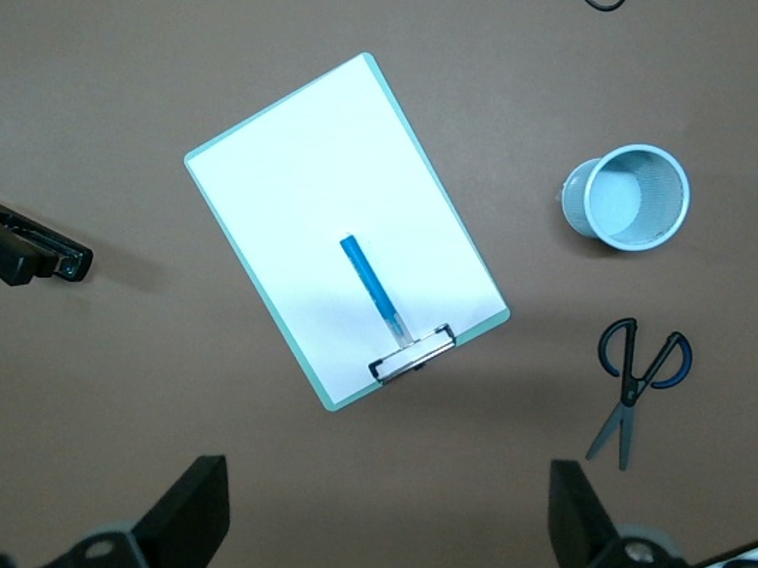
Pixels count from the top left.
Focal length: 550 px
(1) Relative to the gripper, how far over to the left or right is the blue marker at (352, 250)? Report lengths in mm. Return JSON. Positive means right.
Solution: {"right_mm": -64}
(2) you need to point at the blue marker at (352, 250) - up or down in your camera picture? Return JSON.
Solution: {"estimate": "up"}
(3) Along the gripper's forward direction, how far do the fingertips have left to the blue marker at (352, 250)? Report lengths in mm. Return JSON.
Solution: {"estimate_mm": 401}
